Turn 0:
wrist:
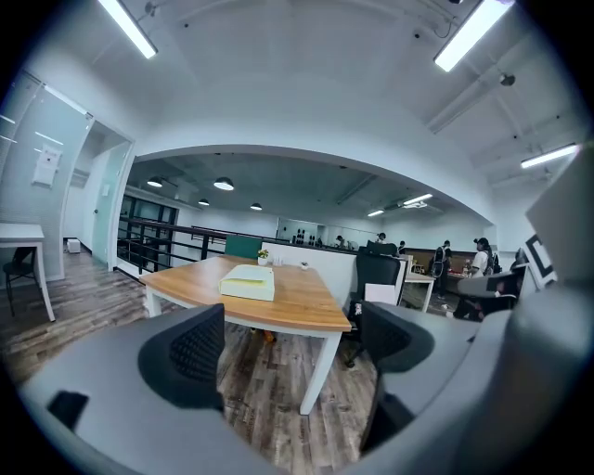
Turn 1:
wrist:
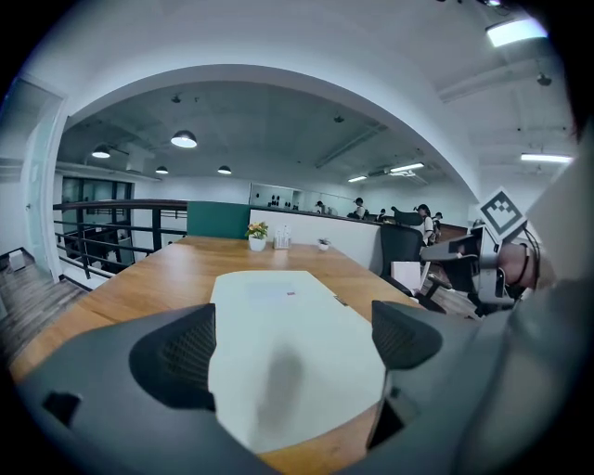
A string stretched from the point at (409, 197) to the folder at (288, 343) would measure 599 centimetres.
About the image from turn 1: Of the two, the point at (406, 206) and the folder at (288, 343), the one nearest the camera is the folder at (288, 343).
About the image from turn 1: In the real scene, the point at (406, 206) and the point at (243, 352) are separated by 598 centimetres, point to point.
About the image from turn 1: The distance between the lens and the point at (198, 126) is 288 centimetres.
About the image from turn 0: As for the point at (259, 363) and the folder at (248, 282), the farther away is the point at (259, 363).
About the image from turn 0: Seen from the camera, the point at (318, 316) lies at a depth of 51 centimetres.
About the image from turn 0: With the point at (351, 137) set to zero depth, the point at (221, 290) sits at -99 centimetres.
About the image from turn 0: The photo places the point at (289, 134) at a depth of 153 centimetres.
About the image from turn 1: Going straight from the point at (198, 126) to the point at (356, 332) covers 518 centimetres.
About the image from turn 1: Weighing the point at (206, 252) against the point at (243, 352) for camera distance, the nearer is the point at (243, 352).
